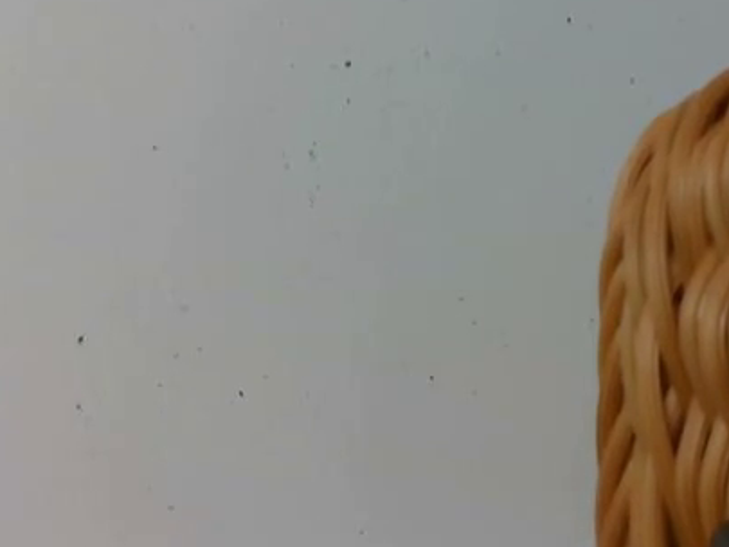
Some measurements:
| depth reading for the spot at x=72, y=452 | 251 mm. |
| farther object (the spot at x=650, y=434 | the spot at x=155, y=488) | The spot at x=155, y=488. |
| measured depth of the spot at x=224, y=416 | 264 mm. |
